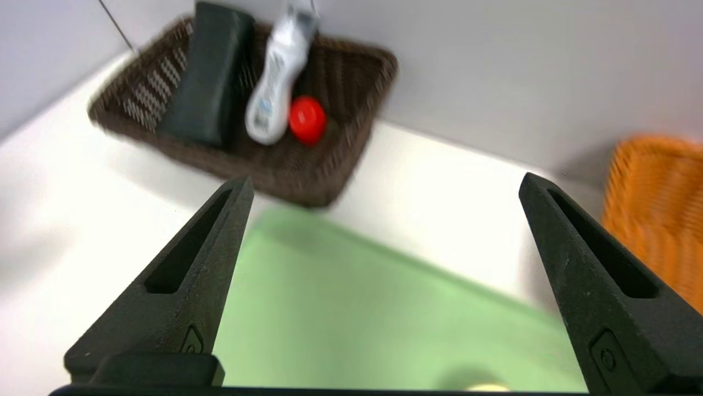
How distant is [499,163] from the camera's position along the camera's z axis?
42.5 centimetres

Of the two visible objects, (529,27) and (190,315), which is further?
(529,27)

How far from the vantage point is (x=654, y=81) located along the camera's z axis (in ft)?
0.947

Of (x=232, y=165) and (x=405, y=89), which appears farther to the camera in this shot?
(x=405, y=89)

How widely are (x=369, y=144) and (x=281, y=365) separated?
0.274 metres

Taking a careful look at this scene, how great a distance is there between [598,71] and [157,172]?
1.580 feet

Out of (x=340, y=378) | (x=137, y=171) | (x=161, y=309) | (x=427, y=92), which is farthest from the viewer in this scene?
(x=137, y=171)

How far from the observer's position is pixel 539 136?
0.381m

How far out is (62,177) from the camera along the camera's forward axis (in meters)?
0.447

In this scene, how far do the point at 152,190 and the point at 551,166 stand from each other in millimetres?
468

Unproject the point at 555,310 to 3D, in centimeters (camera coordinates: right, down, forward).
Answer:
(18.1, 9.9, 31.8)

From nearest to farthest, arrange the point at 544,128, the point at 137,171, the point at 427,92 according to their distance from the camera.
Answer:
1. the point at 544,128
2. the point at 427,92
3. the point at 137,171

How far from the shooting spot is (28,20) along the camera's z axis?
1.600 ft

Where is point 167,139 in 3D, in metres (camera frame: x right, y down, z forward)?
(-0.176, -0.057, 0.334)

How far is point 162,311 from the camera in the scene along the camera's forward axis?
0.068m

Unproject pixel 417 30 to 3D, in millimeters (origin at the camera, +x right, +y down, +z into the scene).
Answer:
(63, -169, 353)

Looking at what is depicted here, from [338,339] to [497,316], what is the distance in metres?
0.144

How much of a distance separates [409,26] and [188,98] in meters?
0.238

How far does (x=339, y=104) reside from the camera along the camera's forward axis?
0.446 metres

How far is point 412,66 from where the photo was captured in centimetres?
39.0

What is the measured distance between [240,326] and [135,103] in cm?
28.2

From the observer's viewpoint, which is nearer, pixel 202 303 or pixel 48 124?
pixel 202 303

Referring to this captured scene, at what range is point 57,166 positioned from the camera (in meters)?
0.459
